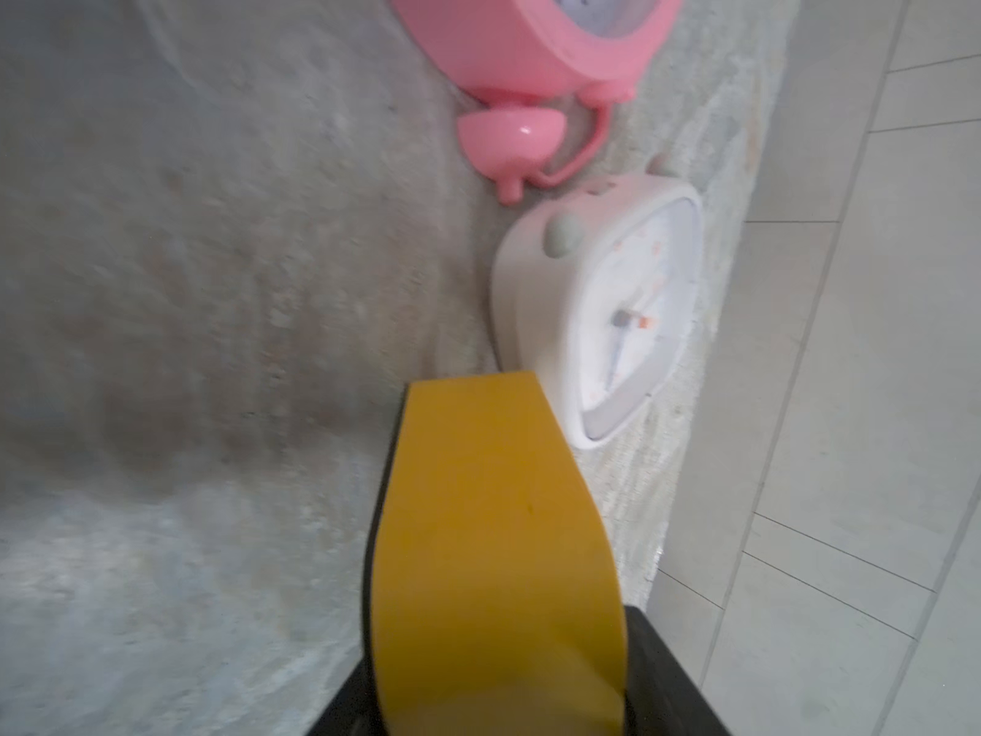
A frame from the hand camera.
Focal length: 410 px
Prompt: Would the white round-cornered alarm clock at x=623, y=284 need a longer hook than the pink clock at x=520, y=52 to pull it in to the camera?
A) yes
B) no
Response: A)

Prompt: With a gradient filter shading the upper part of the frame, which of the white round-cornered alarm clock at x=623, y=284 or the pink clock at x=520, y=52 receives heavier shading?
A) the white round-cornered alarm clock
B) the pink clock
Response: B)

